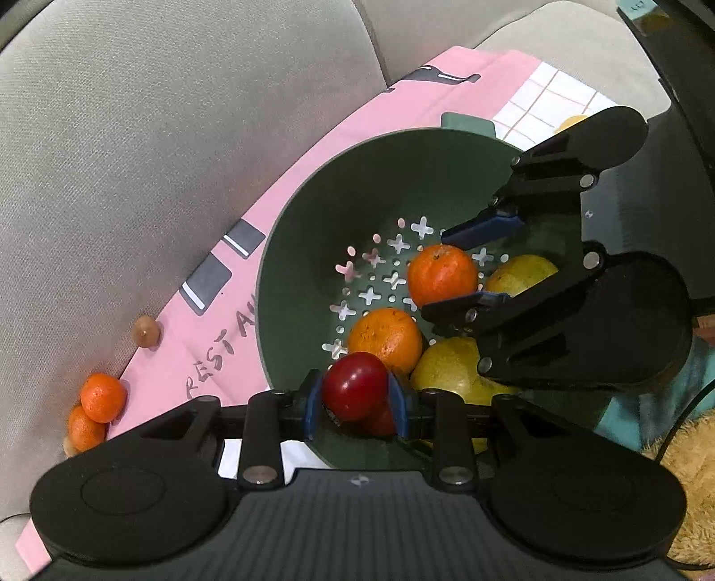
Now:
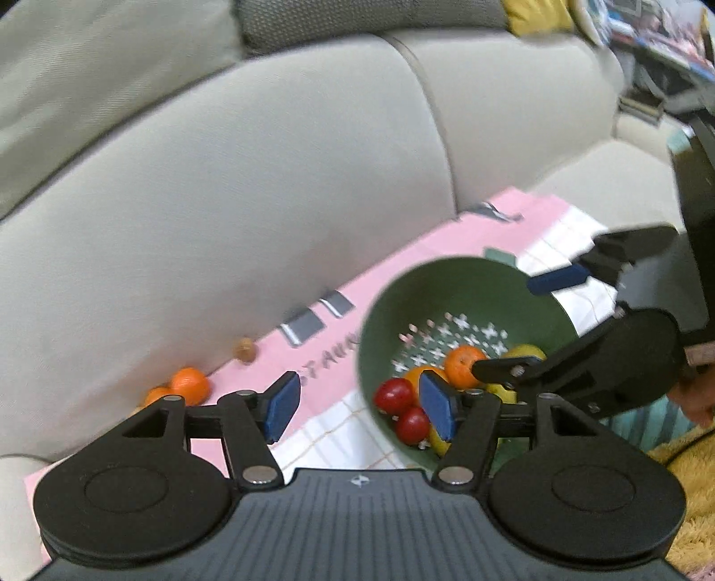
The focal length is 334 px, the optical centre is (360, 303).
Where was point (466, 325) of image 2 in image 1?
[429, 231]
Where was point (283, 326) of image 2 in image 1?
[184, 288]
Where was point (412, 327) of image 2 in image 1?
[352, 251]
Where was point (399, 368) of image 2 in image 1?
[343, 314]
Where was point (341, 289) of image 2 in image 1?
[246, 216]
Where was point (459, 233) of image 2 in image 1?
[399, 104]
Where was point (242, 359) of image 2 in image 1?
[146, 347]
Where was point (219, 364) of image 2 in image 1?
[126, 360]
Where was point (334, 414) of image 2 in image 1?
hidden
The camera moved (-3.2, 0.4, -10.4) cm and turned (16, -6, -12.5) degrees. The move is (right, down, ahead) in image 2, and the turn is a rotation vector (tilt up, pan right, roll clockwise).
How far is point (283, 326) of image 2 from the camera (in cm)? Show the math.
Match in image 1: (184, 288)
Lens distortion: too large to triangulate
Depth: about 35.4 cm
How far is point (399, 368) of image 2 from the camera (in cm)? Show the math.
Match in image 1: (343, 314)
Lens distortion: small
Corrected for the turn = (343, 314) rotated by (-16, 6, 12.5) degrees = (365, 410)
Parallax in y = 410 - 368 = 42 px
Pixels from centre = 410 - 303 = 107 px
Depth = (focal length * move down - pixels from centre * move ahead) / parallax = (334 * 0.4 - 107 * (-10.4)) / 42 = (133.6 - (-1112.8)) / 42 = 1246.4 / 42 = 29.7 cm
